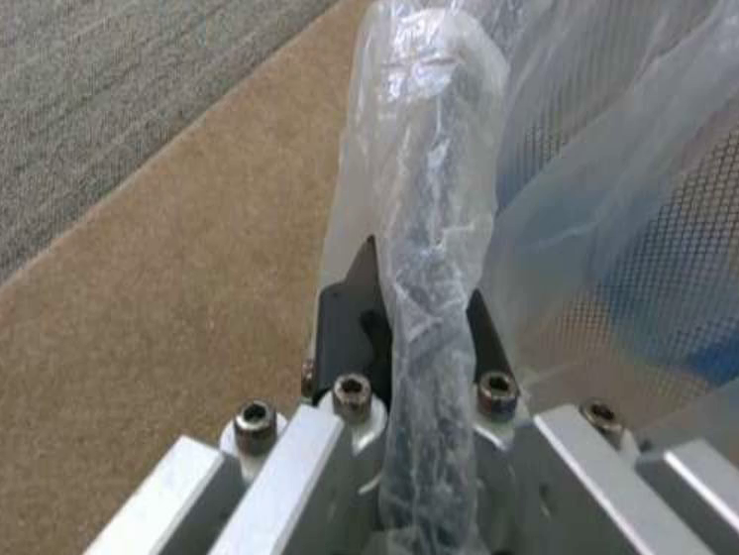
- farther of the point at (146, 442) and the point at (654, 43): point at (146, 442)
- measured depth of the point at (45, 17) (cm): 53.2
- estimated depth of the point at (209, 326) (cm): 40.6
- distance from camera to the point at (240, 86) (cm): 55.6
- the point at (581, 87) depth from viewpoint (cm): 17.1
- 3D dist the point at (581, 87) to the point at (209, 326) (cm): 32.5
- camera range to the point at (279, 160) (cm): 51.7
